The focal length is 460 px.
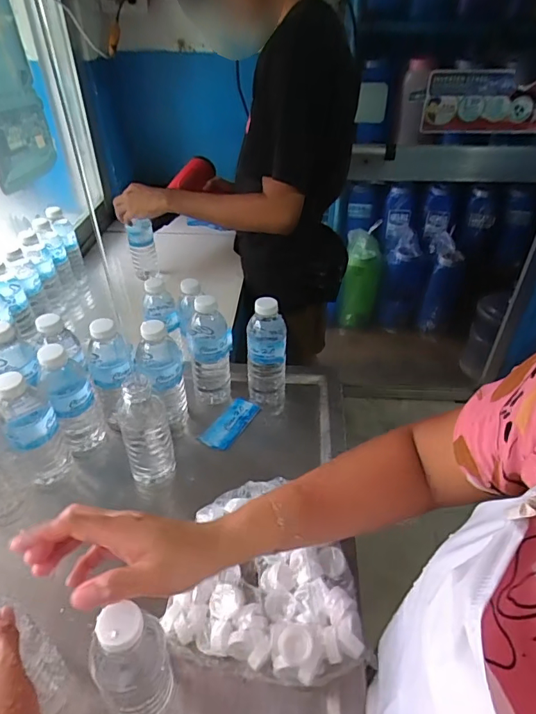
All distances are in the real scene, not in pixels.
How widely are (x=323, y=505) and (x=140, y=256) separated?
80.7cm

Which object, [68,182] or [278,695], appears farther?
[68,182]

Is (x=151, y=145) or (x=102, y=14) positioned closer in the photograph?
(x=102, y=14)

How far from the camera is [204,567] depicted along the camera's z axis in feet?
1.143

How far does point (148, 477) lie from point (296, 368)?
30.2 centimetres

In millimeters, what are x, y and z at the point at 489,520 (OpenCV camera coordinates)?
(141, 104, 292)

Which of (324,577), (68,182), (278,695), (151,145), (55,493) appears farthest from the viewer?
(151,145)

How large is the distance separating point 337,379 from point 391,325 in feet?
1.560

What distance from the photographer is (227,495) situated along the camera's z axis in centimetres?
57.3

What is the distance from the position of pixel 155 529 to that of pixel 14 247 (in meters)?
0.734

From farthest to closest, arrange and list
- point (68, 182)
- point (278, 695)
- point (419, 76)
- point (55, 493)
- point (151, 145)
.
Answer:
point (419, 76), point (151, 145), point (68, 182), point (55, 493), point (278, 695)

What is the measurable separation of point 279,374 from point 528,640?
0.478 m

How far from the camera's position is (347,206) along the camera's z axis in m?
2.316

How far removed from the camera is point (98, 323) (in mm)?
580

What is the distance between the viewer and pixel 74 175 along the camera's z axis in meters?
1.260

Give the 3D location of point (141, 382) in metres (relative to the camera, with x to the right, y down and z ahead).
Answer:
(-0.145, 0.029, 0.527)

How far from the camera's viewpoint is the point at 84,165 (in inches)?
49.37

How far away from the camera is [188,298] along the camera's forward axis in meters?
0.755

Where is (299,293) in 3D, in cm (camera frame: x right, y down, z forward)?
(7.4, -14.7, 106.8)

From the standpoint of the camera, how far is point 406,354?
2164mm

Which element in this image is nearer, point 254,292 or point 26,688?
point 26,688

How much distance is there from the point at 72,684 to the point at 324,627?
25.5cm

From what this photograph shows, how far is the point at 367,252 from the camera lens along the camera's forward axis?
7.087ft
